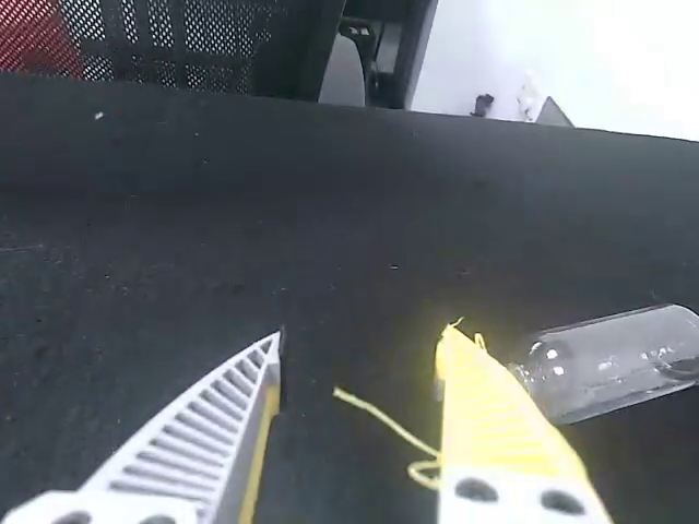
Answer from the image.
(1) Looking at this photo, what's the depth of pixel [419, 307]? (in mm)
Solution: 279
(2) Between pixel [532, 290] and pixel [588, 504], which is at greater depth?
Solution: pixel [532, 290]
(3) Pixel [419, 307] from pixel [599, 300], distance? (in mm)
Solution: 115
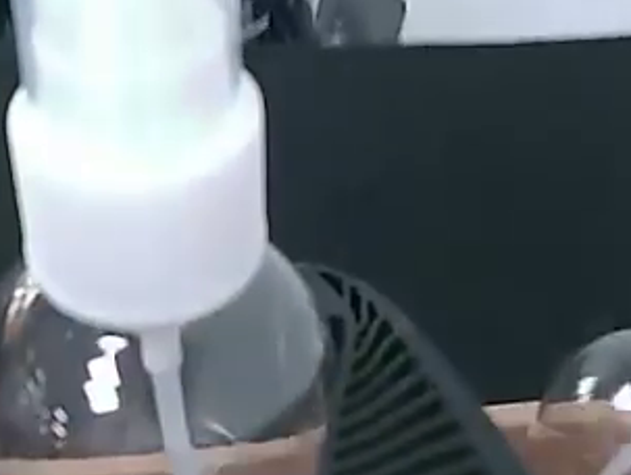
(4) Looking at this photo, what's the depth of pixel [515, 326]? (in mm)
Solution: 315
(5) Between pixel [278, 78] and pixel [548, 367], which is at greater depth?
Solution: pixel [278, 78]
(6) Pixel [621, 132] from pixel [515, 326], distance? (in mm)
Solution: 119
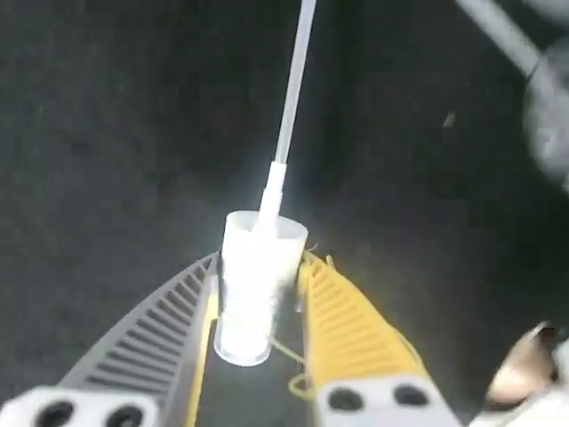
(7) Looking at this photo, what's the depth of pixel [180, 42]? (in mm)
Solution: 131
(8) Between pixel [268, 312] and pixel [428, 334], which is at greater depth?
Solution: pixel [428, 334]
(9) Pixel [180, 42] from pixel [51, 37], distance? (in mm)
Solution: 43
